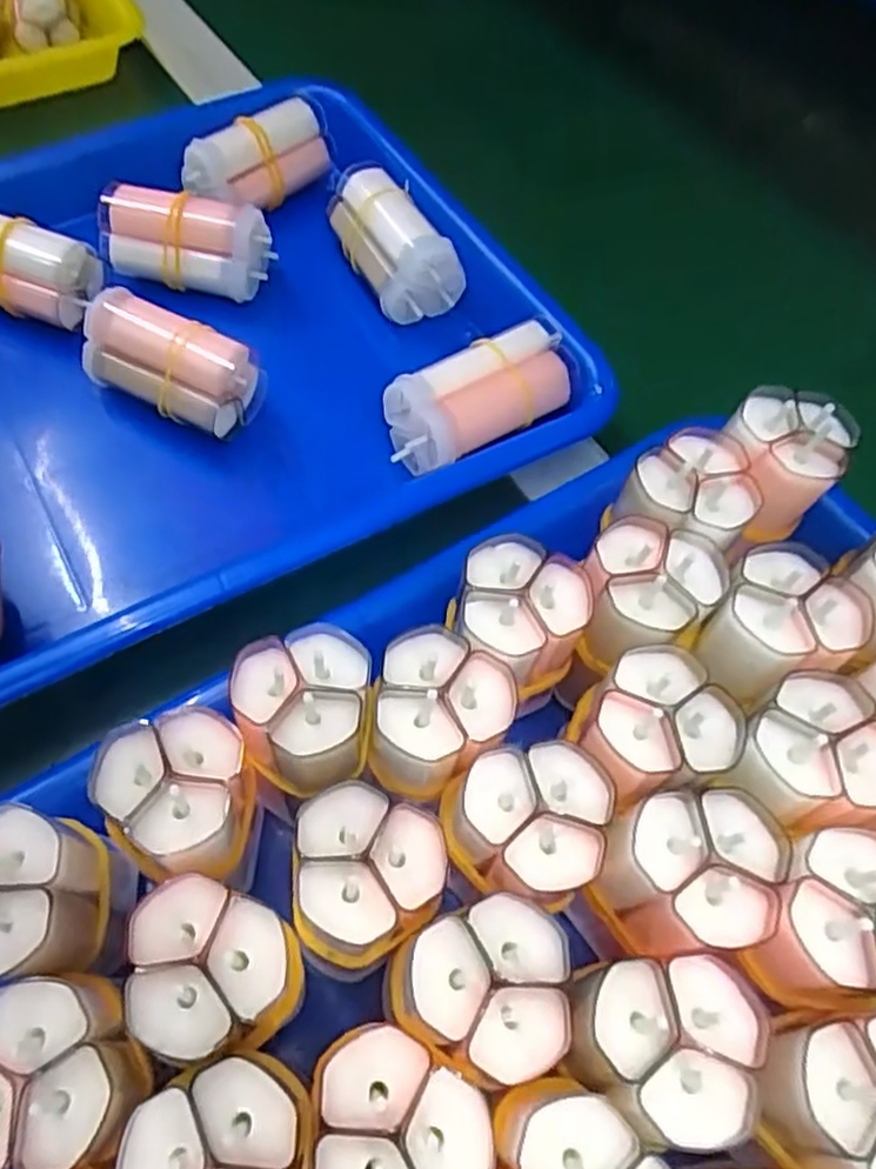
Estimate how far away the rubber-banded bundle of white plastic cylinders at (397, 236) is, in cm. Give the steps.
Endpoints: (346, 170), (443, 314)
Physical size ~ 7.4 cm
Size in pixels = sqrt((443 - 346)**2 + (314 - 170)**2) = 174 px
Focal length ~ 800 px
Distance = focal length * physical size / size in pixels = 800 * 7.4 / 174 = 34.0 cm
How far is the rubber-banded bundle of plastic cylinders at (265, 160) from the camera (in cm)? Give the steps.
Endpoints: (183, 189), (324, 138)
Physical size ~ 6.8 cm
Size in pixels = sqrt((324 - 183)**2 + (189 - 138)**2) = 150 px
Distance = focal length * physical size / size in pixels = 800 * 6.8 / 150 = 36.3 cm
